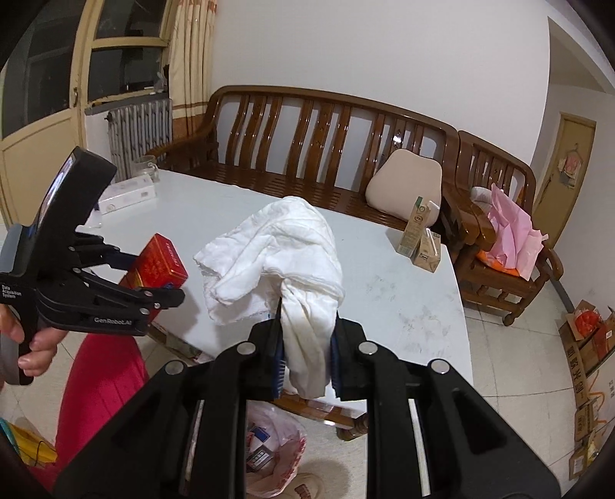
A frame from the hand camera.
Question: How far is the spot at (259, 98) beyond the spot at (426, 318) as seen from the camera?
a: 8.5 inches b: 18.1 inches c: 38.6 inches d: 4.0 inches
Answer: c: 38.6 inches

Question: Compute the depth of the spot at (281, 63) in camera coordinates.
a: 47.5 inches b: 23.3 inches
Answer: a: 47.5 inches

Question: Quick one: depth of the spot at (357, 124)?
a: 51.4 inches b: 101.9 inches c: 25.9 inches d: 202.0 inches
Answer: a: 51.4 inches

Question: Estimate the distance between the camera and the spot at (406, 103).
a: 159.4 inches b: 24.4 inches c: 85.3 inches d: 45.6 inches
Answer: d: 45.6 inches

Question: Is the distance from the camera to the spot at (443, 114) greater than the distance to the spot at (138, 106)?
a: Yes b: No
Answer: a: Yes

